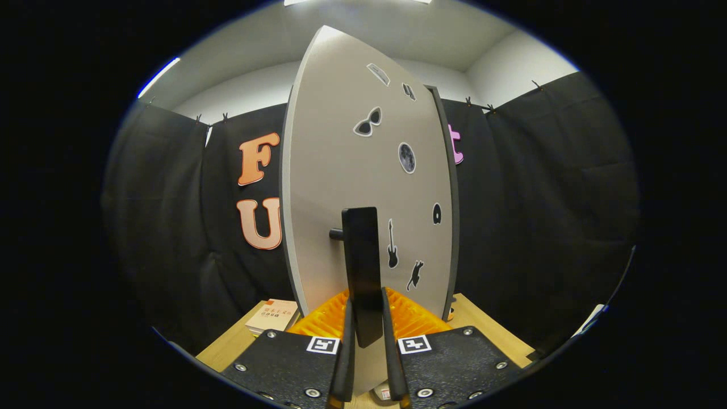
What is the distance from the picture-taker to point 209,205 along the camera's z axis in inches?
28.70

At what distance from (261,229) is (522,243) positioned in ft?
4.490

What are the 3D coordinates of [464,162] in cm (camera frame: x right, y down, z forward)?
(52.1, -30.6, 87.0)

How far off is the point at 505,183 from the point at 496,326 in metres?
0.859

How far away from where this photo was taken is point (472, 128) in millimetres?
855

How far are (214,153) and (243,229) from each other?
1.746 ft

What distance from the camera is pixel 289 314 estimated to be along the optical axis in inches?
21.47

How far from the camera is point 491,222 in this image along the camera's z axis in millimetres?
885

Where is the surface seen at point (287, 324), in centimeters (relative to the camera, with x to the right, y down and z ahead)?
(-27.5, 44.2, 48.1)

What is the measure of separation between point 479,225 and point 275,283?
43.92 inches

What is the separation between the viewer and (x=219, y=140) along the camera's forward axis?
0.720 metres

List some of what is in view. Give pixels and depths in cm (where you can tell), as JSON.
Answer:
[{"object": "pale grey shoe cabinet door", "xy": [341, 170]}, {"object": "dark upright handle", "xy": [362, 267]}, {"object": "wooden bench", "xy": [227, 349]}, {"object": "small book", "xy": [272, 316], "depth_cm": 51.8}]

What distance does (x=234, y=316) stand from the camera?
0.681 metres

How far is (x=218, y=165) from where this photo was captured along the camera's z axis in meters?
0.726

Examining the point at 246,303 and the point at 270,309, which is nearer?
the point at 270,309

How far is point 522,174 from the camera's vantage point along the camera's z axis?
74.0 cm

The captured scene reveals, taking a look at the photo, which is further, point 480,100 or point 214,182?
point 480,100
